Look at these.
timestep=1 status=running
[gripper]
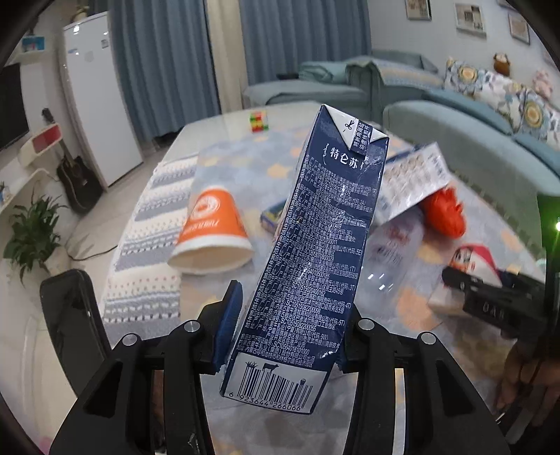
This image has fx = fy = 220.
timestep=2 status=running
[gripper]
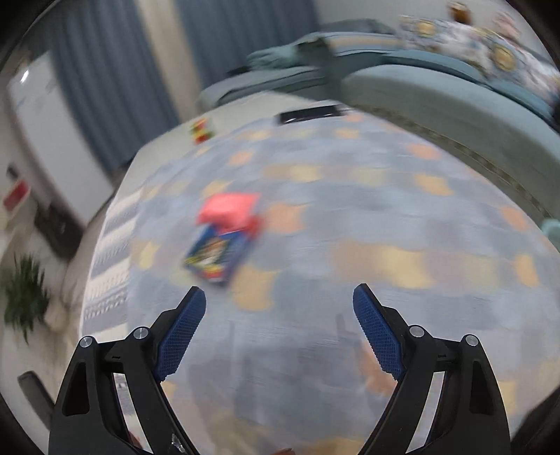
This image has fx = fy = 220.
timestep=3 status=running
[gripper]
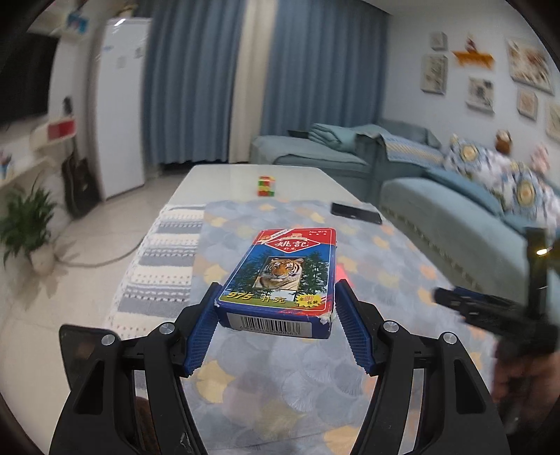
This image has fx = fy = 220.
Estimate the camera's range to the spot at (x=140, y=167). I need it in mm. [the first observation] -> 1713
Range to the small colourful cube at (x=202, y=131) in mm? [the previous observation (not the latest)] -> 541
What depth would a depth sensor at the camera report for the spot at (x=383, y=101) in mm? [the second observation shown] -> 840
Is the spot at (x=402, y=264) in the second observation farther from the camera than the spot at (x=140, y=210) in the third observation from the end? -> No.
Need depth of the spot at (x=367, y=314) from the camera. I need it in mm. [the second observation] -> 91
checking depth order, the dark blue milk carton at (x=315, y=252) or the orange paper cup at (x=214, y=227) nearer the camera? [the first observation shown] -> dark blue milk carton
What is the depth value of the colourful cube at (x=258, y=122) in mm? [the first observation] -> 640
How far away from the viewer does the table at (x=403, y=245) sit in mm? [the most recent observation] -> 518
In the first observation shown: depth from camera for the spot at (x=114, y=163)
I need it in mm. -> 1416
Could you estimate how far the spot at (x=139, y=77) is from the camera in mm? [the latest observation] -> 1191
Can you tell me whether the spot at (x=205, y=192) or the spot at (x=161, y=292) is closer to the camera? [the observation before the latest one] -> spot at (x=161, y=292)
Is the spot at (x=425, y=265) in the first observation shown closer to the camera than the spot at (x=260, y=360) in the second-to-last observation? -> No.
